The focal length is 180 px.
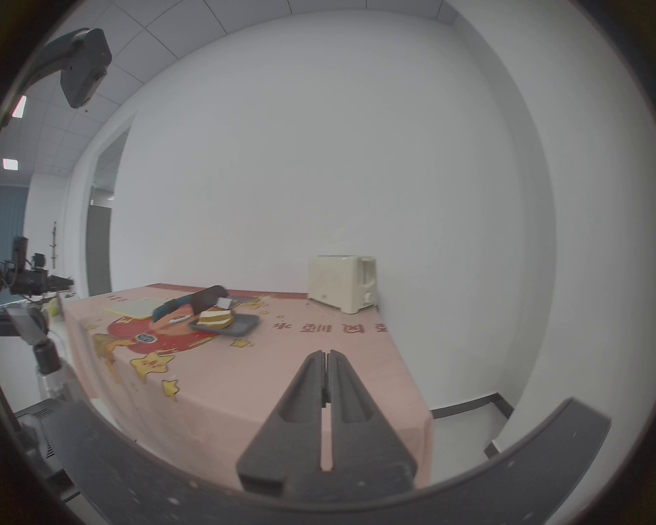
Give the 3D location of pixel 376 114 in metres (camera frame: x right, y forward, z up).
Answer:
(0.206, 0.598, 0.632)

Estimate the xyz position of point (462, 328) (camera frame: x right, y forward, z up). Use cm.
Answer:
(61.8, 65.6, -29.8)

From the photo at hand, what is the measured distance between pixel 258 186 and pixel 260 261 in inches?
12.25

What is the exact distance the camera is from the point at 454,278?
2.091ft

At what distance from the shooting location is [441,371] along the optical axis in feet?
2.25

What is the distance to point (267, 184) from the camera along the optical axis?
669 mm

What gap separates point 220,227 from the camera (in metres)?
0.65

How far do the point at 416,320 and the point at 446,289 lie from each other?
18.0 centimetres

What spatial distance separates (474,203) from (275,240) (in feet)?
2.84

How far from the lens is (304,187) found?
66.0 centimetres

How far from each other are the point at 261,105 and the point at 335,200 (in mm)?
585

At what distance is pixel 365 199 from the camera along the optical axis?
0.63 metres

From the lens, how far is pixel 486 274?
0.63 m

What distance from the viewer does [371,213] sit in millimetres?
635

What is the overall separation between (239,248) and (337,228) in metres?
0.41

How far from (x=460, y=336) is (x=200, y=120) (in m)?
1.62

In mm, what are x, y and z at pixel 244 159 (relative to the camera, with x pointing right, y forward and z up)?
(-355, 644, 443)

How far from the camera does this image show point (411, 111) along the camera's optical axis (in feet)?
1.92
